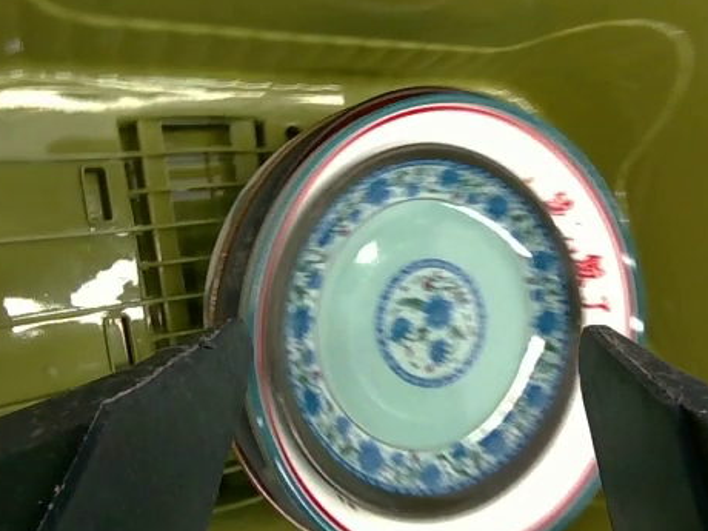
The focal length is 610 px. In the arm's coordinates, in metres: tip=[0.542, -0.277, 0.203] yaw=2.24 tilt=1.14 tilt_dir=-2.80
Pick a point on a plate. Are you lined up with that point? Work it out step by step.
Plate: pixel (425, 317)
Going straight down, the gripper lands at: (288, 344)
Gap right in the image ≈ 0.061 m
Gap up in the image ≈ 0.013 m
Image right, in the arm's axes = (cos(yaw), sin(yaw)) = (cos(2.24), sin(2.24)) = (-0.620, 0.784)
Image up, in the arm's axes = (-sin(yaw), cos(yaw)) = (-0.784, -0.620)
Move = gap right × image right + gap up × image up = 0.061 × (-0.620, 0.784) + 0.013 × (-0.784, -0.620) = (-0.048, 0.040) m
New position = tip + move = (0.542, -0.277) + (-0.048, 0.040) = (0.494, -0.237) m
Length of the move = √((-0.048)² + 0.040²) = 0.062 m
Lined up (within 0.02 m)? 0.062 ≥ 0.02, so no
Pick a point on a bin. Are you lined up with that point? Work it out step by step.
Bin: pixel (145, 40)
Going straight down, the gripper lands at: (288, 344)
Gap right in the image ≈ -0.050 m
Gap up in the image ≈ 0.120 m
Image right, in the arm's axes = (cos(yaw), sin(yaw)) = (cos(2.24), sin(2.24)) = (-0.620, 0.784)
Image up, in the arm's axes = (-sin(yaw), cos(yaw)) = (-0.784, -0.620)
Move = gap right × image right + gap up × image up = -0.050 × (-0.620, 0.784) + 0.120 × (-0.784, -0.620) = (-0.063, -0.114) m
New position = tip + move = (0.542, -0.277) + (-0.063, -0.114) = (0.479, -0.391) m
Length of the move = √((-0.063)² + (-0.114)²) = 0.130 m
Lined up (within 0.02 m)? 0.130 ≥ 0.02, so no
